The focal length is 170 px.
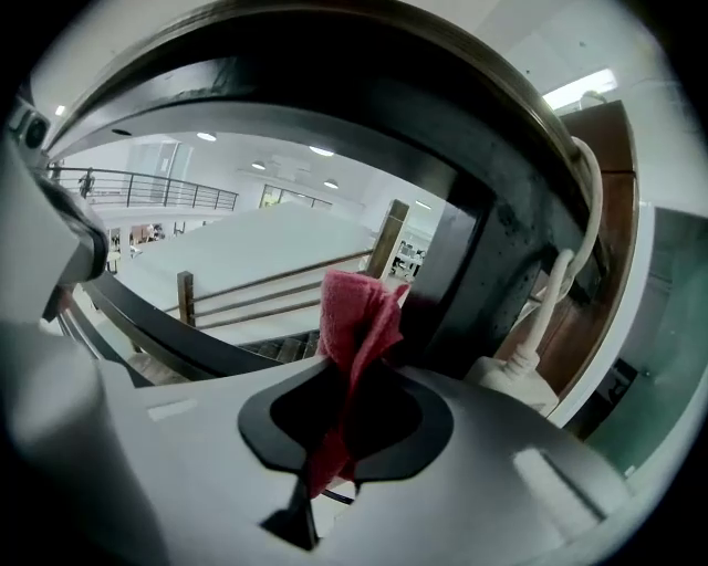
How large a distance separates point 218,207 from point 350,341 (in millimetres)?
7734

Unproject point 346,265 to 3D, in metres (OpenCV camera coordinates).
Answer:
(-0.043, -0.099, 1.375)

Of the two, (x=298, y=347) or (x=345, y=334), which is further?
(x=298, y=347)

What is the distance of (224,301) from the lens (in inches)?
55.68

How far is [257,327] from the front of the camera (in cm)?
148.4

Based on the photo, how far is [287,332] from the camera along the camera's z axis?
149.4 centimetres

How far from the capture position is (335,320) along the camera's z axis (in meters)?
0.099

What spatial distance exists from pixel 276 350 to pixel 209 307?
0.883 meters

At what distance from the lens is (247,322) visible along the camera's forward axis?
1472 mm

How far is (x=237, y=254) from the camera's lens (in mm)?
1319

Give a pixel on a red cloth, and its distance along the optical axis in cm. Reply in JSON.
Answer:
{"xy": [356, 320], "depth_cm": 9.8}

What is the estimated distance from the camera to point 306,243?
131.6cm

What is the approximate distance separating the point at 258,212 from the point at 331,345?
1498 millimetres

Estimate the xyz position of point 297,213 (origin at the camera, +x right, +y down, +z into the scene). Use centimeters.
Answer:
(-44.3, -51.5, 125.8)

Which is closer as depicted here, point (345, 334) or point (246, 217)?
point (345, 334)

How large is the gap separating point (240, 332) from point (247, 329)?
10.0cm

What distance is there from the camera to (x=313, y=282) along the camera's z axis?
1.392 m
